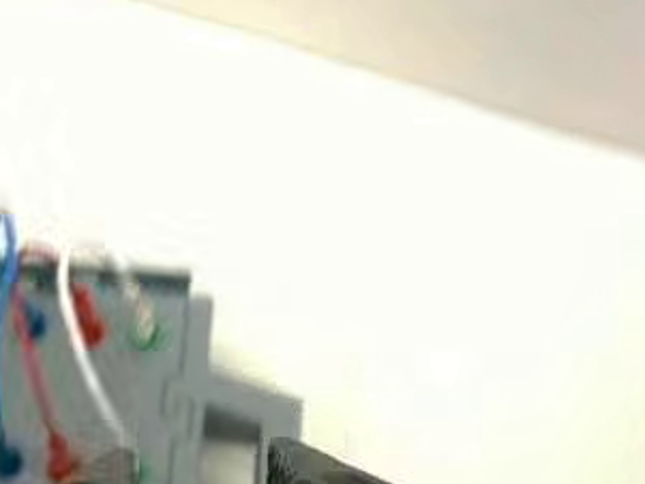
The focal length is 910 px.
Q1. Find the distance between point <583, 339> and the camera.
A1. Estimated at 47 cm.

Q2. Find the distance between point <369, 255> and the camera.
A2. Estimated at 48 cm.

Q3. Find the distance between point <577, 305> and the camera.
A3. Estimated at 48 cm.

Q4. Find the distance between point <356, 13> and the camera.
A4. Estimated at 51 cm.

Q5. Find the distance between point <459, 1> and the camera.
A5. Estimated at 49 cm.

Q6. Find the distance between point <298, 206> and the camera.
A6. Estimated at 49 cm.

